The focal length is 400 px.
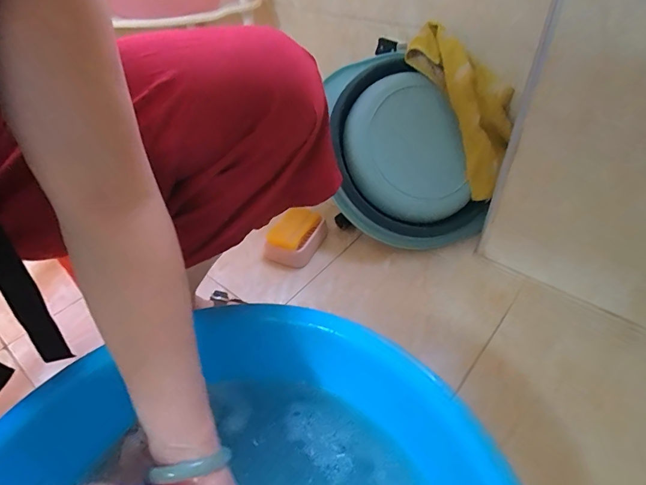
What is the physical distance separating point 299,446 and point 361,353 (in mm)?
130

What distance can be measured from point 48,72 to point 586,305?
0.752m

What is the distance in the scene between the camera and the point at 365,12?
87.3 centimetres

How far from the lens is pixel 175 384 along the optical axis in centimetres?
31.6

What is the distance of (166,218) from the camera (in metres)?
0.317

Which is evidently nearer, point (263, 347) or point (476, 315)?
point (263, 347)

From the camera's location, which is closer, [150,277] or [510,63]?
[150,277]

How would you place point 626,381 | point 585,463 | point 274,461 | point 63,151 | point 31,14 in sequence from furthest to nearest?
point 626,381 → point 585,463 → point 274,461 → point 63,151 → point 31,14

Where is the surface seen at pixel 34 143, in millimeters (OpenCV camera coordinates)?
(-172, -59, 240)

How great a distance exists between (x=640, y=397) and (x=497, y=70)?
0.586 meters

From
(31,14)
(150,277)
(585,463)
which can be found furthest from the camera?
(585,463)

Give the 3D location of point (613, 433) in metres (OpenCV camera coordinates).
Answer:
(0.389, 0.255, 0.540)

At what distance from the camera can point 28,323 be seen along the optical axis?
16.73 inches

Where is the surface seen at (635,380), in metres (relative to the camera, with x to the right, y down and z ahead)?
(0.453, 0.200, 0.583)

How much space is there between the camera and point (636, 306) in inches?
24.41

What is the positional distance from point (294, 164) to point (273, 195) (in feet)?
0.161

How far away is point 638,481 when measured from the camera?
0.493 m

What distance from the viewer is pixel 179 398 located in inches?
12.51

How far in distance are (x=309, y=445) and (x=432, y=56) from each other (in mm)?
665

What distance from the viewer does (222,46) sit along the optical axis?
32.8 centimetres

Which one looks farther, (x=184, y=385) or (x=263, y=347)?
(x=263, y=347)

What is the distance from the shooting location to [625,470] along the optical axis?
504mm

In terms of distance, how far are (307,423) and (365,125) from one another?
485 millimetres
